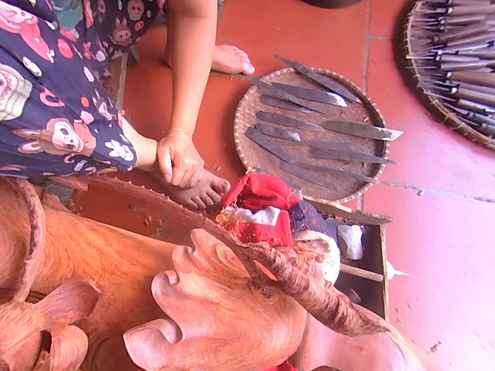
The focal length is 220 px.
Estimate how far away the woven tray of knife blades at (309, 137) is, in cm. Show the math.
Endpoints: (234, 141), (391, 141)
True size ≈ 36.6 cm
Apparent size = 391 - 234 = 157 px
Distance from the camera = focal length * true size / apparent size = 220 * 36.6 / 157 = 51.3 cm
